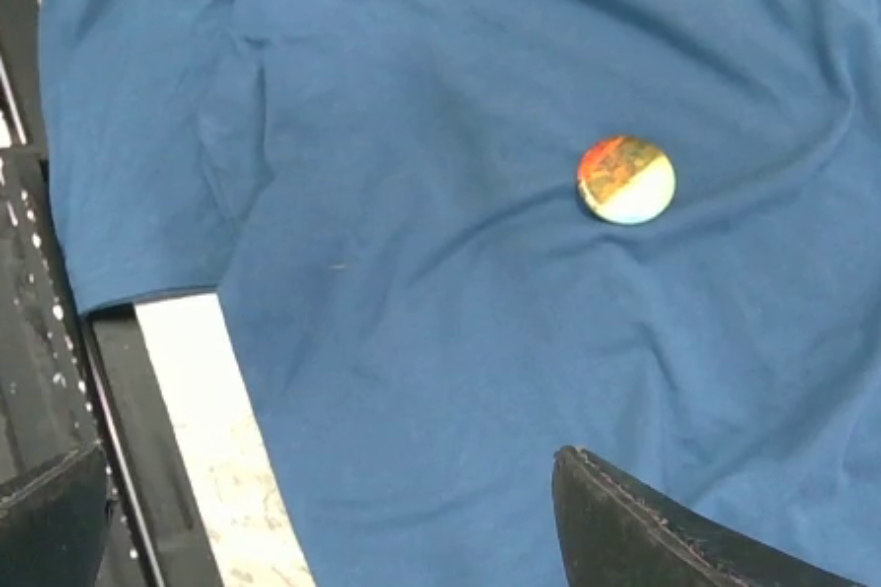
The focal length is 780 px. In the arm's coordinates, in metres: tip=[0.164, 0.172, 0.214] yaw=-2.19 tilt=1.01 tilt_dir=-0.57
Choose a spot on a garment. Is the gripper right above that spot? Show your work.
Garment: at (326, 109)
Where the gripper would land: (386, 472)
Error right in the image ~ -0.026 m
Error up in the image ~ 0.171 m
Image right, in the arm's axes = (cos(yaw), sin(yaw)) = (cos(-2.19), sin(-2.19)) = (-0.580, -0.814)
Image up, in the arm's axes = (-sin(yaw), cos(yaw)) = (0.814, -0.580)
Move = error right * image right + error up * image up = -0.026 * (-0.580, -0.814) + 0.171 * (0.814, -0.580) = (0.154, -0.078) m
New position = tip + move = (0.164, 0.172) + (0.154, -0.078) = (0.318, 0.094) m
Length of the move = sqrt(0.154**2 + (-0.078)**2) = 0.173 m
Lined up (within 0.02 m)? 0.173 >= 0.02, so no
